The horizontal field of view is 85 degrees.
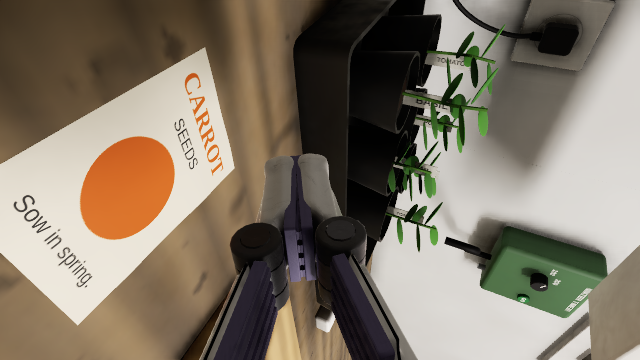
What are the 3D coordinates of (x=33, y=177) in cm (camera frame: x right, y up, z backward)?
(-9.8, 0.1, -12.1)

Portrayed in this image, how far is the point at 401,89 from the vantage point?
11.22 inches

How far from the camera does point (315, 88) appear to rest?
0.879ft

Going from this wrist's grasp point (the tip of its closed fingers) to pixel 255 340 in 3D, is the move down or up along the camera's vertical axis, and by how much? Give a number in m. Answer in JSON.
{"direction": "down", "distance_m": 0.031}

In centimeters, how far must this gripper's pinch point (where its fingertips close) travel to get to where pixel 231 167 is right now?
10.5

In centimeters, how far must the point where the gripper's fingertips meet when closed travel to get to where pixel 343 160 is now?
17.1

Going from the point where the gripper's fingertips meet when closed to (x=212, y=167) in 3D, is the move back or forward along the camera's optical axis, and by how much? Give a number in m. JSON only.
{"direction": "forward", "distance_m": 0.072}

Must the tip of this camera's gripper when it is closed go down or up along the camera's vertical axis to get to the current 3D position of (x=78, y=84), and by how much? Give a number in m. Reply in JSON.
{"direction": "up", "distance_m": 0.042}

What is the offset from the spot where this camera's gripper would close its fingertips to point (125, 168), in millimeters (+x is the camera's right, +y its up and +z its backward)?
(-76, 13, -17)

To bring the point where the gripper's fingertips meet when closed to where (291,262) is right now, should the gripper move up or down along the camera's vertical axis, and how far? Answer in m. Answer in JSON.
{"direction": "down", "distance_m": 0.019}

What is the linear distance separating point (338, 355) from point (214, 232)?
0.80m

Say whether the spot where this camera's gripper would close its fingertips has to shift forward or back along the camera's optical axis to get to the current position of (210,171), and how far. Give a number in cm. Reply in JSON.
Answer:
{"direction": "forward", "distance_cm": 7.2}

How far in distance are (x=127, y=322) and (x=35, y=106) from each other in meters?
0.12

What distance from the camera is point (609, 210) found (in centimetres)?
57.1

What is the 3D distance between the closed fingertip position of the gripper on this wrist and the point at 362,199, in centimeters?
29.0

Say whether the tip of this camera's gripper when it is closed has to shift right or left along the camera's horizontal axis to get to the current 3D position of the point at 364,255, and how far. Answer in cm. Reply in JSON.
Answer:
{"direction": "right", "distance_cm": 2.1}

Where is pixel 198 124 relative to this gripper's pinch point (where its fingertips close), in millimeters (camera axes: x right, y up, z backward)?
(-56, 37, -51)

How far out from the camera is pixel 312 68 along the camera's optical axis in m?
0.26

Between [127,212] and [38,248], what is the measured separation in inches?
1.46

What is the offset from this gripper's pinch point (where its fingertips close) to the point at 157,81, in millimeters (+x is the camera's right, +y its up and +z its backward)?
(-64, 51, -20)
